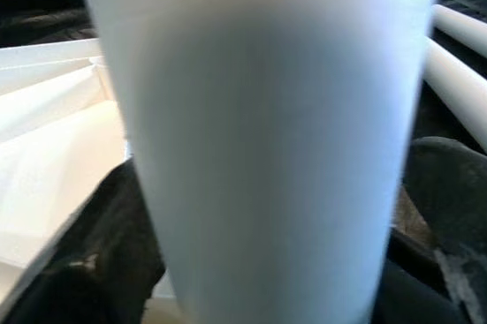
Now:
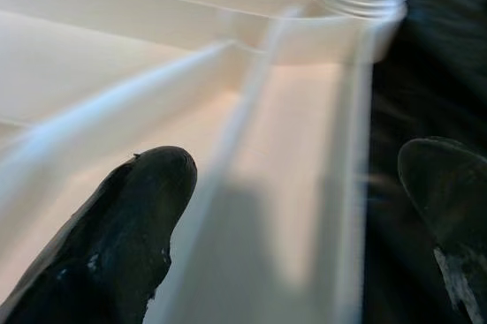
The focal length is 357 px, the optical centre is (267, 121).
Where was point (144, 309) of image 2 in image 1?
on the gripper
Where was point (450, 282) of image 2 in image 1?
on the gripper
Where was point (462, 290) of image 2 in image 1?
on the gripper
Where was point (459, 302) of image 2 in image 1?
on the gripper
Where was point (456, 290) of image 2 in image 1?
on the gripper
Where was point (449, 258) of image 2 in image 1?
on the gripper
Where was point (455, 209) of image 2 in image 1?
on the gripper
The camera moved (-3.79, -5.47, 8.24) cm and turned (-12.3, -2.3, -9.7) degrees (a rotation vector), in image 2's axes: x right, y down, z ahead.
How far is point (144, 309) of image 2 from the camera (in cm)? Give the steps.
Match in image 1: it moves with the camera, so can't triangulate
Depth ≈ 7.2 cm
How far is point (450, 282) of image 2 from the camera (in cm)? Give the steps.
Match in image 1: it moves with the camera, so can't triangulate
Depth ≈ 7.9 cm
